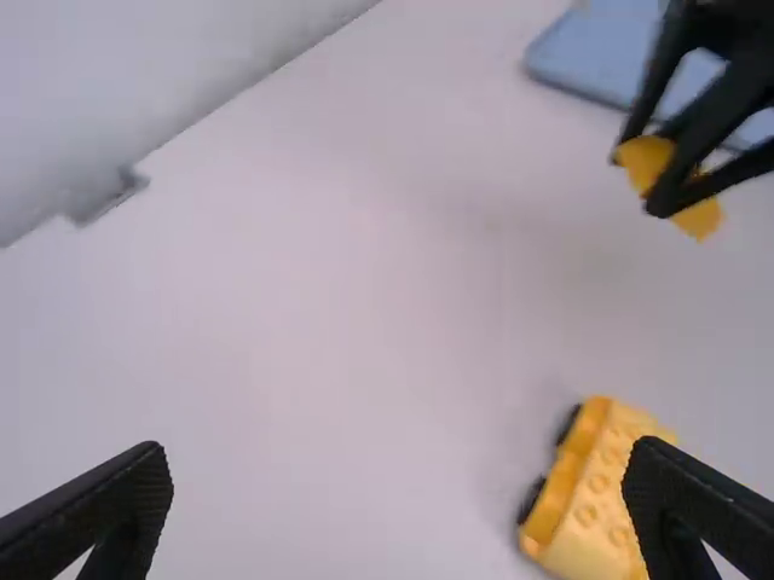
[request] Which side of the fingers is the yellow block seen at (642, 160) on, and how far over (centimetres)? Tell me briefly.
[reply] Best guess: 11.4cm to the right.
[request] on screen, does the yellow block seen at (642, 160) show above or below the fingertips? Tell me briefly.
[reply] The yellow block seen at (642, 160) appears above the fingertips in the image.
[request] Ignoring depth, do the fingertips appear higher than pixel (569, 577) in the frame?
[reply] Yes.
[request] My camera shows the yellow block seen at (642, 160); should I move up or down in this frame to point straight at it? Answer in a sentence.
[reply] Go up.
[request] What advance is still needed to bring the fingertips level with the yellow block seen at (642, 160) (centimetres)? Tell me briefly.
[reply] About 15.4cm along the axis.
